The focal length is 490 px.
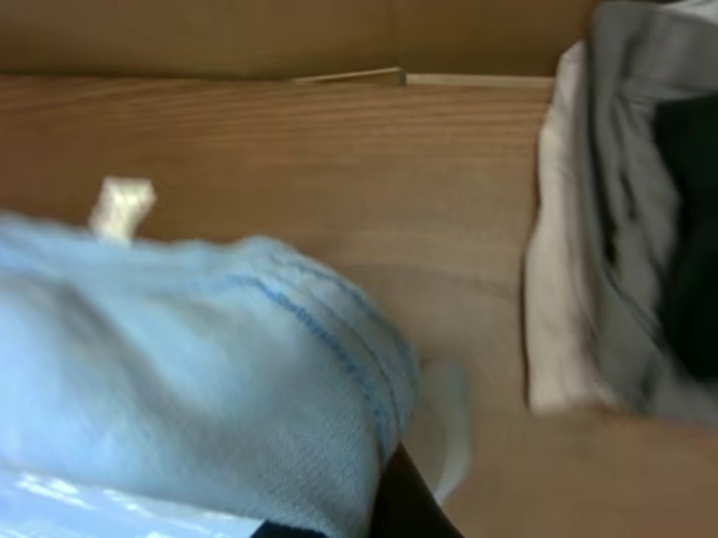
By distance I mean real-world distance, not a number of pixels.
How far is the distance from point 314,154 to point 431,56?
0.439 feet

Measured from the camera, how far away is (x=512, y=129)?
15.62 inches

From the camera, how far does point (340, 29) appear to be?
0.393 meters

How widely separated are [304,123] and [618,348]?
0.992 ft

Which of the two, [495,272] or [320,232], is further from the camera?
[320,232]

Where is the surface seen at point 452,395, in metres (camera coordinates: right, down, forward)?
(0.070, 0.095, 0.364)

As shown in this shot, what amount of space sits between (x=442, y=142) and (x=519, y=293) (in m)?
0.139

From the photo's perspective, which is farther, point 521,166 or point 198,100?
point 198,100

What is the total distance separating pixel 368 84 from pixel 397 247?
0.150 metres

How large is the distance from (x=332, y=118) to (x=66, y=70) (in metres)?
0.282

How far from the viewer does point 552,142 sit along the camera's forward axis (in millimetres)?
365

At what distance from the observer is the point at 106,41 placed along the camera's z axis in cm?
42.5

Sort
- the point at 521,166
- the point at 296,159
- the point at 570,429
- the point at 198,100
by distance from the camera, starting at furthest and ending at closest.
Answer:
the point at 198,100
the point at 296,159
the point at 521,166
the point at 570,429

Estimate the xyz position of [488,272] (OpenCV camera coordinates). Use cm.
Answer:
(10.1, 0.3, 37.8)

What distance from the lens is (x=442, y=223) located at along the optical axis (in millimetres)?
391

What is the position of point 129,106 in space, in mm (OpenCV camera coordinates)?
(-219, -155, 459)

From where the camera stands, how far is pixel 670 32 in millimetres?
279

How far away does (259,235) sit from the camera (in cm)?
41.4

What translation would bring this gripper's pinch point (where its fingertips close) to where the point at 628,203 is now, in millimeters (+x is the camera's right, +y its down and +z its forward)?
(160, -73, 191)

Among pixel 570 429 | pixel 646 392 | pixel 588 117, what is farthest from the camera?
pixel 570 429

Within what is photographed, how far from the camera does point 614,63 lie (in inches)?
12.09

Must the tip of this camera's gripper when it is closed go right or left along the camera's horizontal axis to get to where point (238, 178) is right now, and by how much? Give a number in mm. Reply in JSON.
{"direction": "left", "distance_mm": 105}

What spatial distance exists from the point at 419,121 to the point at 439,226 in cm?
9.4

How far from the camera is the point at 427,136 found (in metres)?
0.407

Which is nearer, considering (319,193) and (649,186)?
(649,186)

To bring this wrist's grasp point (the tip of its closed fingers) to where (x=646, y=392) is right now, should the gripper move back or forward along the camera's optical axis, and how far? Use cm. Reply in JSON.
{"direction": "forward", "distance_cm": 18.4}

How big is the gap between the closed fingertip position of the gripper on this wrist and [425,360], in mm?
285
